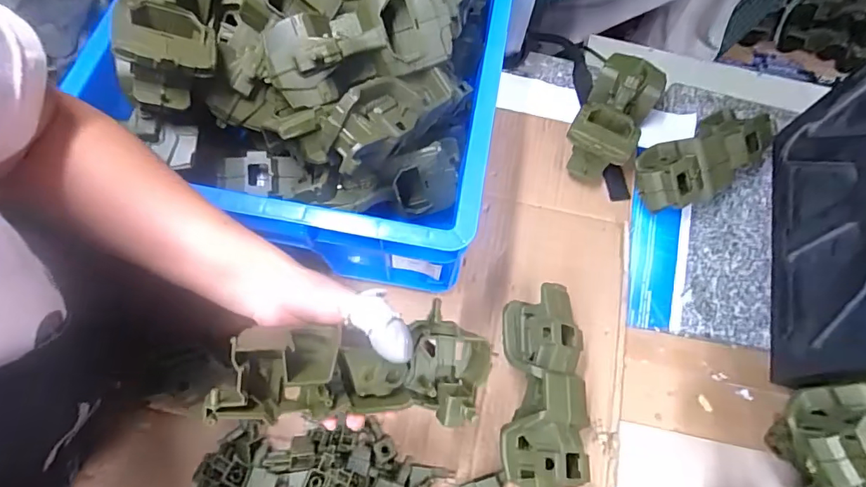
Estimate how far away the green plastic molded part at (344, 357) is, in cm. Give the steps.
Edges: (230, 359), (491, 364)
Actual span: about 17.8 cm
Span in the image = sqrt((491 - 230)^2 + (364 - 359)^2) = 261 px
Focal length: about 470 px
Depth = focal length * actual span / span in the image = 470 * 17.8 / 261 = 32.1 cm
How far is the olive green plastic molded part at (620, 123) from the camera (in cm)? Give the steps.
Edges: (641, 58), (579, 181)
Actual span: about 17.4 cm
Span in the image = sqrt((641 - 579)^2 + (181 - 58)^2) = 138 px
Depth = focal length * actual span / span in the image = 470 * 17.4 / 138 = 59.3 cm
